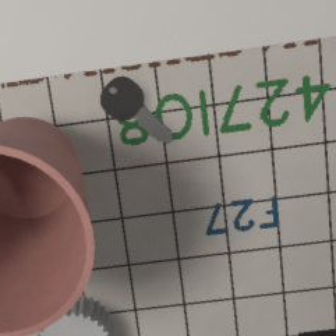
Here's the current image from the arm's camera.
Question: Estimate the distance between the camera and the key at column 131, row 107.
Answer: 14.1 inches

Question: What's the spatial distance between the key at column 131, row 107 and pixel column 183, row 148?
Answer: 1.3 inches

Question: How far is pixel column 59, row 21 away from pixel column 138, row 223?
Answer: 4.2 inches

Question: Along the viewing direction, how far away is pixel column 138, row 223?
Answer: 14.9 inches

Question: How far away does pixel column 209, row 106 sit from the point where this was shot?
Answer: 14.4 inches

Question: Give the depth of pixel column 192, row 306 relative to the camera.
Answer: 15.5 inches

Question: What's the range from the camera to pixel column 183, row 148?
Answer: 14.6 inches

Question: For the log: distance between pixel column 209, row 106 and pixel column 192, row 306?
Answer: 4.2 inches

